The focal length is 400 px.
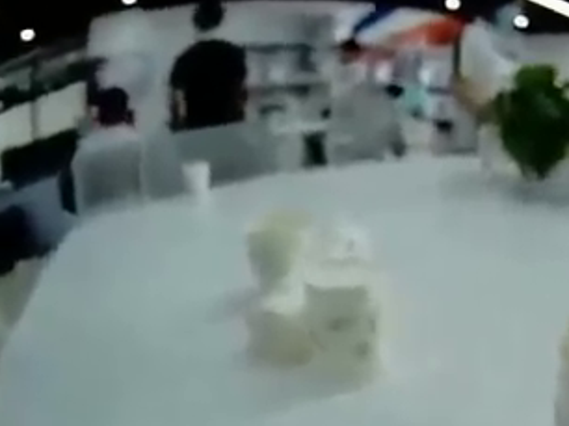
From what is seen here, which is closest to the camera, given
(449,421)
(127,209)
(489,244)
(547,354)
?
(449,421)

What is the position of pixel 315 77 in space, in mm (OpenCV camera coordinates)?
(290, -1819, 5178)

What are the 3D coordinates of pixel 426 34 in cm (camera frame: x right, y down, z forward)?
(186.1, -277.2, 533.6)

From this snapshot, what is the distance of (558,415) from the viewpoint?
16.2cm

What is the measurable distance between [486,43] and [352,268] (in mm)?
1530

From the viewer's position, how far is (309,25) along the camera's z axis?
503.5 centimetres

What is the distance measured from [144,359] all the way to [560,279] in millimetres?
479

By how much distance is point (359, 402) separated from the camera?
0.861 ft

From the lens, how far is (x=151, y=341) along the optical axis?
393mm

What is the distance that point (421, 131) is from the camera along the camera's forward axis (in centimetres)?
288.4

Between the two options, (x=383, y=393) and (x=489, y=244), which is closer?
(x=383, y=393)

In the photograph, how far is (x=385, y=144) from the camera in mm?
2463

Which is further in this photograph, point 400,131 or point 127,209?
point 400,131

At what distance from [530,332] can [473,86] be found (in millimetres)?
1394

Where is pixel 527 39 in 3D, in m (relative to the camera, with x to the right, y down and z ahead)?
(3.540, -3.039, 5.172)

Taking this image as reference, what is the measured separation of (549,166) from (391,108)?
1.904m

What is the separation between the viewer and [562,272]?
403 millimetres

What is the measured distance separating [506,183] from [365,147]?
5.584 ft

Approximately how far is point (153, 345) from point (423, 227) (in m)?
0.443

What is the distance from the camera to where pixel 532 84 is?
0.677 meters

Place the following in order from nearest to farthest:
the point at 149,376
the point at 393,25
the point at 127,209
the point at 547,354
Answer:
the point at 547,354, the point at 149,376, the point at 127,209, the point at 393,25

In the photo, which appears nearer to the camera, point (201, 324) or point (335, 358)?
point (335, 358)

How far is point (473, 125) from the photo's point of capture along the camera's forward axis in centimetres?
150.1
